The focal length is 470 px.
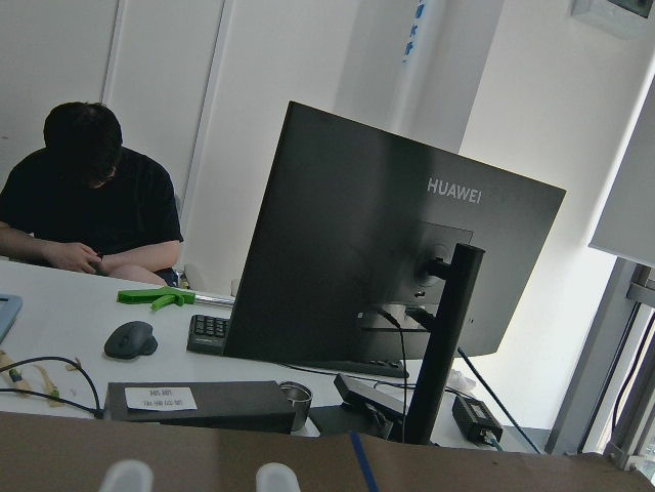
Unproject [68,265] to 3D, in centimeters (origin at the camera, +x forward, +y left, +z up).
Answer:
(132.7, 73.1, -6.0)

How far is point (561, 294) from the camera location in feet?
7.117

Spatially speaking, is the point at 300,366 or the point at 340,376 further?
the point at 300,366

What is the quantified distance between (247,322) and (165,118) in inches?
72.56

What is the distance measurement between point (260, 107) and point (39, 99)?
0.946 m

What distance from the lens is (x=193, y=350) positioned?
85.6cm

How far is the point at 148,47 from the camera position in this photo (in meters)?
2.079

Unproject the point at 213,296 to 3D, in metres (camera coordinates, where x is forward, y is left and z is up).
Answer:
(1.106, 0.269, -0.122)

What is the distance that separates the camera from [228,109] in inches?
87.60

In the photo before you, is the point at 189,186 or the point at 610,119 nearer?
the point at 610,119

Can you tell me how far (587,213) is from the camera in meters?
2.081

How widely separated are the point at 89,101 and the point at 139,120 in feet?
0.708

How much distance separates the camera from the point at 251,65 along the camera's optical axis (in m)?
2.201

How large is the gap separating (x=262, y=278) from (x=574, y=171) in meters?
1.854

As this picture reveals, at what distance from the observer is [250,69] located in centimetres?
220.5

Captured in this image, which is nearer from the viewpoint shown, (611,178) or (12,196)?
(12,196)

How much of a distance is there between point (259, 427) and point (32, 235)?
120.2 centimetres

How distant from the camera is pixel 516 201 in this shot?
0.721m

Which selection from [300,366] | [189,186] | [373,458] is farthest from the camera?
[189,186]

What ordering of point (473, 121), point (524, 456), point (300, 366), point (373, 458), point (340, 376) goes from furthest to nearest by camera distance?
point (473, 121) > point (300, 366) > point (340, 376) > point (524, 456) > point (373, 458)

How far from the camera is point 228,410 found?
0.592 meters

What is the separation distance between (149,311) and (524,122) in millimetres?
1575

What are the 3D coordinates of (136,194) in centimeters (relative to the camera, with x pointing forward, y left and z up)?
(150.6, 61.1, 16.0)
